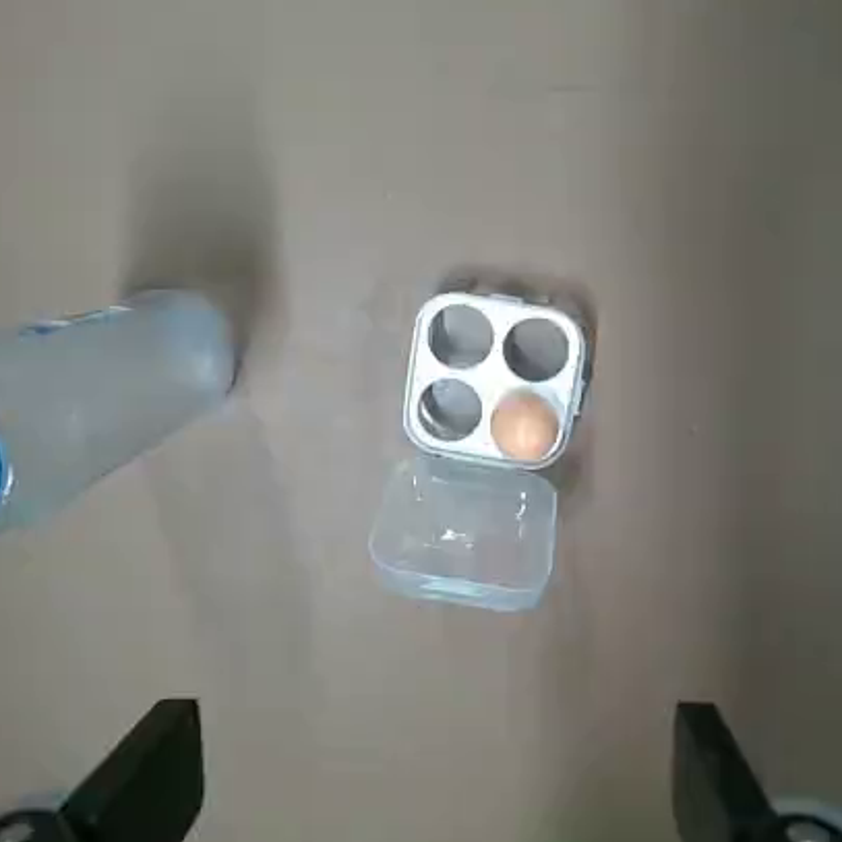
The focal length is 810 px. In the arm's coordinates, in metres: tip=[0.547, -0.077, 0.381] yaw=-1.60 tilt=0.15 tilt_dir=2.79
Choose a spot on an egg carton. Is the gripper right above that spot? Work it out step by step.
Egg carton: pixel (485, 348)
Going straight down, the gripper lands at: (508, 383)
Gap right in the image ≈ -0.016 m
Gap up in the image ≈ 0.020 m
Image right, in the arm's axes = (cos(yaw), sin(yaw)) = (cos(-1.60), sin(-1.60)) = (-0.029, -1.000)
Image up, in the arm's axes = (-sin(yaw), cos(yaw)) = (1.000, -0.029)
Move = gap right * image right + gap up * image up = -0.016 * (-0.029, -1.000) + 0.020 * (1.000, -0.029) = (0.020, 0.015) m
Target = tip + move = (0.547, -0.077) + (0.020, 0.015) = (0.567, -0.062) m
Length of the move = sqrt(0.020^2 + 0.015^2) = 0.025 m
Lined up (within 0.02 m)? 0.025 >= 0.02, so no
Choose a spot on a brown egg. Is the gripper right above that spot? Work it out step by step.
Brown egg: pixel (526, 427)
Going straight down, the gripper lands at: (508, 383)
Gap right in the image ≈ 0.012 m
Gap up in the image ≈ -0.022 m
Image right, in the arm's axes = (cos(yaw), sin(yaw)) = (cos(-1.60), sin(-1.60)) = (-0.029, -1.000)
Image up, in the arm's axes = (-sin(yaw), cos(yaw)) = (1.000, -0.029)
Move = gap right * image right + gap up * image up = 0.012 * (-0.029, -1.000) + (-0.022) * (1.000, -0.029) = (-0.022, -0.011) m
Target = tip + move = (0.547, -0.077) + (-0.022, -0.011) = (0.525, -0.088) m
Length of the move = sqrt((-0.022)^2 + (-0.011)^2) = 0.025 m
Lined up (within 0.02 m)? 0.025 >= 0.02, so no
